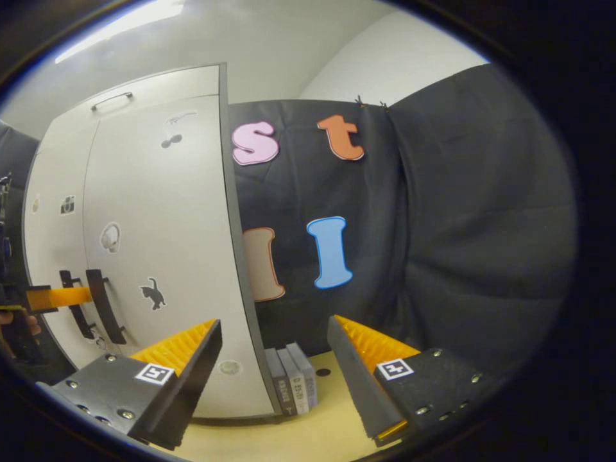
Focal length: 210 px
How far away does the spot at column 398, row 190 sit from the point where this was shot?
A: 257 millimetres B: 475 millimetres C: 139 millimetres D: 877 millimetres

D

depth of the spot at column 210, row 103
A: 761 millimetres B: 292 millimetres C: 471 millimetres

B

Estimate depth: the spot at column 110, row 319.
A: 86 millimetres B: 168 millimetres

B

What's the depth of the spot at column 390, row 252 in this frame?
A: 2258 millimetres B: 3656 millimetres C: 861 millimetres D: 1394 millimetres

C

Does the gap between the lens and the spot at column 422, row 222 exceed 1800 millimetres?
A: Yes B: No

B

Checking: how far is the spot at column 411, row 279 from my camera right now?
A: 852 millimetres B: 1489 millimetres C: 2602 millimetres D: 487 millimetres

A

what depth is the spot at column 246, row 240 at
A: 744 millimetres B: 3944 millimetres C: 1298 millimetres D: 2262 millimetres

A

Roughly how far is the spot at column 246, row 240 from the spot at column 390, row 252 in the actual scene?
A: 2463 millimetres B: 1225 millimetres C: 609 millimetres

C

